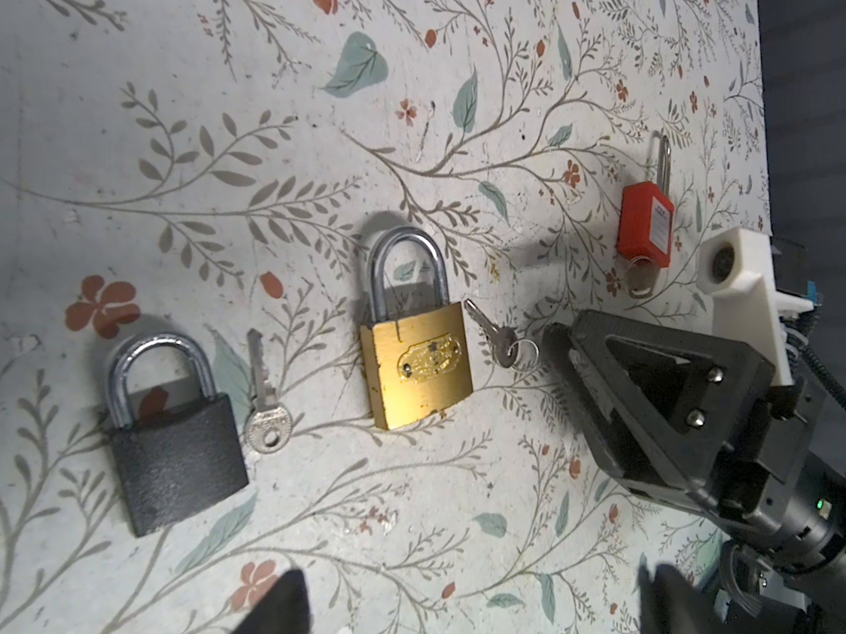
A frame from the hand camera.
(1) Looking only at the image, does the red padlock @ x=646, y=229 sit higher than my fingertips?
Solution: yes
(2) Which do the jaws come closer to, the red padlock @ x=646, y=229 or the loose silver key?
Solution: loose silver key
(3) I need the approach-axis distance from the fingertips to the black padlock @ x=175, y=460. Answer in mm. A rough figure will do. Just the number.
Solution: 50
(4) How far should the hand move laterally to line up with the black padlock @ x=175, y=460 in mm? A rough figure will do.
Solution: left by 84
